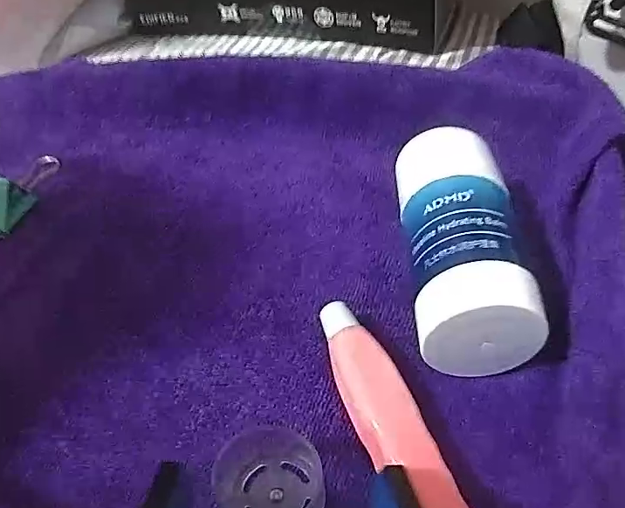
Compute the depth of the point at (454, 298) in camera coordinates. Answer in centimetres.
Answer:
13.1 cm
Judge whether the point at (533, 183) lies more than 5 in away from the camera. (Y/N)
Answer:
Y
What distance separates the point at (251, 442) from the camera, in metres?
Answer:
0.135 m
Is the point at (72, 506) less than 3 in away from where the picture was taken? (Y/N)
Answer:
N
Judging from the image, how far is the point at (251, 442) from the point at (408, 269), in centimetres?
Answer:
7.9 cm
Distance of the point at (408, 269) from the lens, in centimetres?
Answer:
17.9 cm
